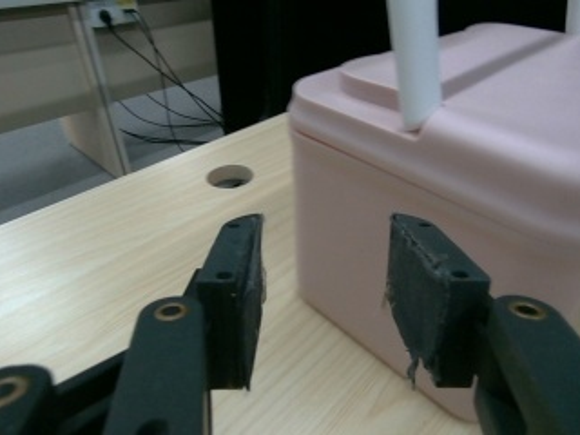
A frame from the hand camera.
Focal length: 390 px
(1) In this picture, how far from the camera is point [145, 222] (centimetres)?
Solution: 35.6 cm
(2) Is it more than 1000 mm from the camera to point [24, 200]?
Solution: Yep
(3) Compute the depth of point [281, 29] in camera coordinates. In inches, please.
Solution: 51.0 in
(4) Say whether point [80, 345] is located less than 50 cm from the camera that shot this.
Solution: Yep
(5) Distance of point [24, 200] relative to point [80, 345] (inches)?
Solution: 61.0 in
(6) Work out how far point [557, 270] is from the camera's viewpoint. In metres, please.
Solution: 0.136 m
